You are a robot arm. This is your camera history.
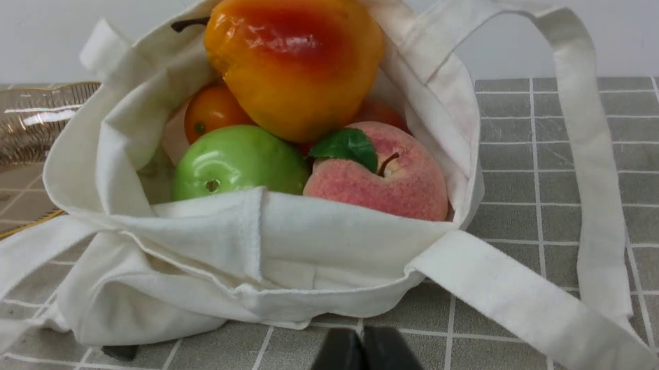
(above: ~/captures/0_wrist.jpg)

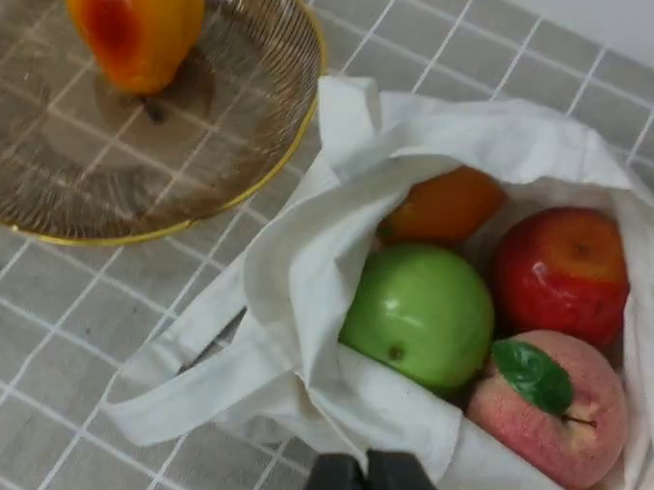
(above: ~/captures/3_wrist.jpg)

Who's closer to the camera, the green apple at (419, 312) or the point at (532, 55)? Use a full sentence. The nearer to the camera, of the green apple at (419, 312) and the point at (532, 55), is the green apple at (419, 312).
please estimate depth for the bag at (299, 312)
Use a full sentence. In this image, the depth of the bag at (299, 312) is roughly 0.393m.
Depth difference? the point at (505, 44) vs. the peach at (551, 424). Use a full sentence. The point at (505, 44) is farther from the camera than the peach at (551, 424) by 0.196m.
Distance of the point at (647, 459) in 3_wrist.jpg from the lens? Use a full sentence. The range from the camera to the point at (647, 459) in 3_wrist.jpg is 0.396m.
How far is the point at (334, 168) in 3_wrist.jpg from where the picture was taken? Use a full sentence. Measured from the camera, the point at (334, 168) in 3_wrist.jpg is 0.378m away.
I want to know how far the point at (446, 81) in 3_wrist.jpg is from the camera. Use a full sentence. The camera's distance to the point at (446, 81) in 3_wrist.jpg comes out to 0.551m.
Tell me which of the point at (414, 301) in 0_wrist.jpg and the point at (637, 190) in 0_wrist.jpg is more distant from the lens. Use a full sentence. When the point at (414, 301) in 0_wrist.jpg and the point at (637, 190) in 0_wrist.jpg are compared by camera distance, the farther is the point at (637, 190) in 0_wrist.jpg.
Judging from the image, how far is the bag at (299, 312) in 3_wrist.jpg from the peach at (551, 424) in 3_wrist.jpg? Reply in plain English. Straight-line distance, the bag at (299, 312) in 3_wrist.jpg to the peach at (551, 424) in 3_wrist.jpg: 0.120m.
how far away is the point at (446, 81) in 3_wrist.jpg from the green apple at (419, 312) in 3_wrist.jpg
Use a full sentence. In the real scene, the green apple at (419, 312) in 3_wrist.jpg and the point at (446, 81) in 3_wrist.jpg are separated by 0.208m, point to point.
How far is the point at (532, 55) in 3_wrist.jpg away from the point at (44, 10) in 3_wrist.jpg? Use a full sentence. distance from the point at (532, 55) in 3_wrist.jpg to the point at (44, 10) in 3_wrist.jpg is roughly 0.305m
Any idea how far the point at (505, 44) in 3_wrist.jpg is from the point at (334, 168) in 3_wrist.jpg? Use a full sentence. The segment joining the point at (505, 44) in 3_wrist.jpg and the point at (334, 168) in 3_wrist.jpg has a length of 0.244m.
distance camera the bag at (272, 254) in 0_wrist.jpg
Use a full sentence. The range from the camera to the bag at (272, 254) in 0_wrist.jpg is 0.284m.
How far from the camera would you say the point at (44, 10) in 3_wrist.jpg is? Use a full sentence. The picture puts the point at (44, 10) in 3_wrist.jpg at a depth of 0.531m.
